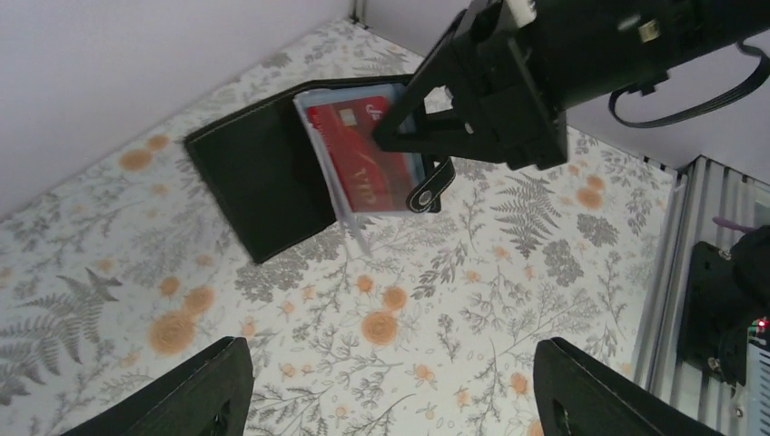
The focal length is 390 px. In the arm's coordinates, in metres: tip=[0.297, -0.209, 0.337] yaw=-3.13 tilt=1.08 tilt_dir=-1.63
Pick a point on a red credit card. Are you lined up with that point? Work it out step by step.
Red credit card: at (372, 170)
Where the gripper would land, going straight down: below the image
Offset right in the image ≈ 0.000 m
Offset up in the image ≈ 0.157 m
Image right, in the arm's axes = (cos(yaw), sin(yaw)) = (cos(-3.13), sin(-3.13)) = (-1.000, -0.012)
Image up, in the arm's axes = (-sin(yaw), cos(yaw)) = (0.012, -1.000)
Move = offset right × image right + offset up × image up = 0.000 × (-1.000, -0.012) + 0.157 × (0.012, -1.000) = (0.002, -0.157) m
Target = tip + move = (0.297, -0.209) + (0.002, -0.157) = (0.299, -0.366) m
Distance to move = √(0.002² + (-0.157)²) = 0.157 m
Lined up (within 0.02 m)? 0.157 ≥ 0.02, so no
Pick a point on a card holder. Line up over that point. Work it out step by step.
Card holder: at (252, 154)
Where the gripper would land, going straight down: below the image
Offset right in the image ≈ -0.079 m
Offset up in the image ≈ 0.154 m
Image right, in the arm's axes = (cos(yaw), sin(yaw)) = (cos(-3.13), sin(-3.13)) = (-1.000, -0.012)
Image up, in the arm's axes = (-sin(yaw), cos(yaw)) = (0.012, -1.000)
Move = offset right × image right + offset up × image up = -0.079 × (-1.000, -0.012) + 0.154 × (0.012, -1.000) = (0.081, -0.153) m
Target = tip + move = (0.297, -0.209) + (0.081, -0.153) = (0.378, -0.362) m
Distance to move = √(0.081² + (-0.153)²) = 0.173 m
Lined up to begin with (within 0.02 m)? 0.173 ≥ 0.02, so no
